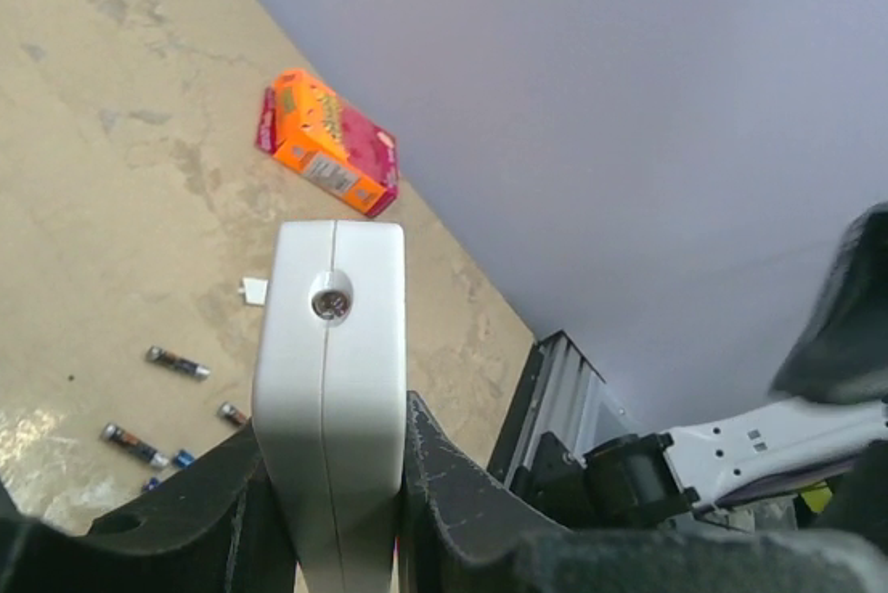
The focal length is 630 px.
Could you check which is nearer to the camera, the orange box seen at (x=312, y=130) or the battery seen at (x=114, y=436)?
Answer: The battery.
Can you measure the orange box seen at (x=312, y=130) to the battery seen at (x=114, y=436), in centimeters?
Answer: About 34.7 cm.
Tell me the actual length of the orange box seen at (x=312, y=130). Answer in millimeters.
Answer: About 165 mm.
